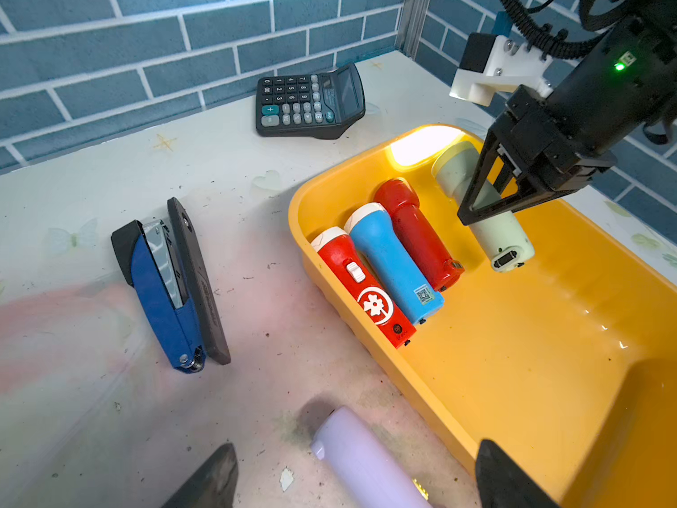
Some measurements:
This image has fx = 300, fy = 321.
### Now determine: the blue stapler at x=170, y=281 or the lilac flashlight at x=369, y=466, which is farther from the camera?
Of the blue stapler at x=170, y=281 and the lilac flashlight at x=369, y=466, the one sitting further away is the blue stapler.

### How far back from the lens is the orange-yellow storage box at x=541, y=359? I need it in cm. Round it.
The depth of the orange-yellow storage box at x=541, y=359 is 27 cm.

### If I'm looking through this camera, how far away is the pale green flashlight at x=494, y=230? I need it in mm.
The pale green flashlight at x=494, y=230 sits 271 mm from the camera.

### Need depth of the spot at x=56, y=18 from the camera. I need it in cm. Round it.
The range from the camera to the spot at x=56, y=18 is 31 cm.

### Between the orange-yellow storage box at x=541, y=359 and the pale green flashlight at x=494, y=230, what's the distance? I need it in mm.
Measured point to point, the orange-yellow storage box at x=541, y=359 and the pale green flashlight at x=494, y=230 are 126 mm apart.

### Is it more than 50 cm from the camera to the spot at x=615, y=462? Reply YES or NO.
NO

